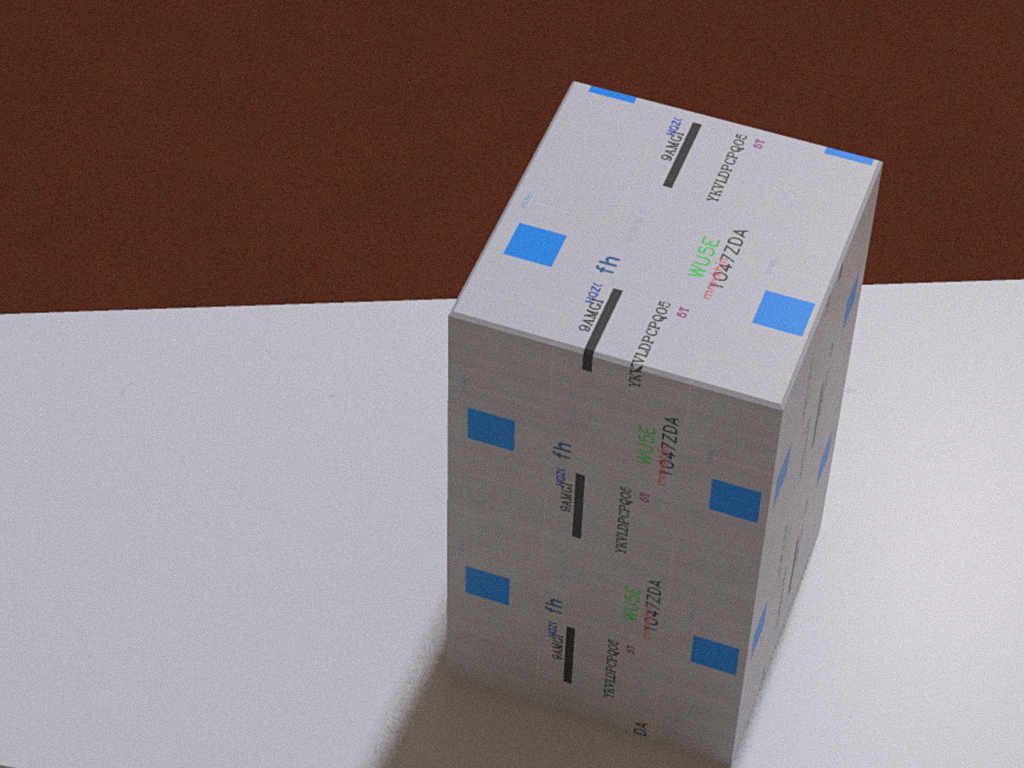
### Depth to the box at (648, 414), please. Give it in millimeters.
Maybe 522 mm.

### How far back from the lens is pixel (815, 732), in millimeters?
604 mm.

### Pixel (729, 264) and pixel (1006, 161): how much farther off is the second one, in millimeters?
About 1145 mm.

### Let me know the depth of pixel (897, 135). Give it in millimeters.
I'd say 1691 mm.

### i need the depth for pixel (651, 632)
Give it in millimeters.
572 mm from the camera.

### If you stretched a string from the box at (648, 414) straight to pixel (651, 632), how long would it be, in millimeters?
Roughly 69 mm in a straight line.

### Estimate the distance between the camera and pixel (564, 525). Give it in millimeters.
It's about 556 mm away.

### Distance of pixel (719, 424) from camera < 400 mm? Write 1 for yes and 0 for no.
0

